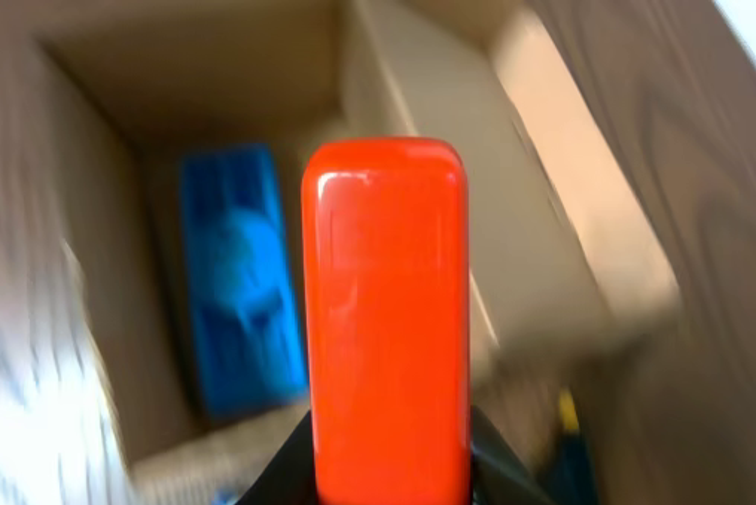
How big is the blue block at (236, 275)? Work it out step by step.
True size ≈ 14.5 cm
Edge pixels: (218, 152), (257, 408)
Size in the image = √((257 − 218)² + (408 − 152)²) = 259 px
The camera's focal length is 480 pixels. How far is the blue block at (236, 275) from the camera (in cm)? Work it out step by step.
Distance = focal length × true size / size in the image = 480 × 14.5 / 259 = 26.9 cm
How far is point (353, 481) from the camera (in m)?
0.068
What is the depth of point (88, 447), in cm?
24.8
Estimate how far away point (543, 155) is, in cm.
30.6
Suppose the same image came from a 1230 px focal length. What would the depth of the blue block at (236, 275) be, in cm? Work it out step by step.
Distance = focal length × true size / size in the image = 1230 × 14.5 / 259 = 68.9 cm
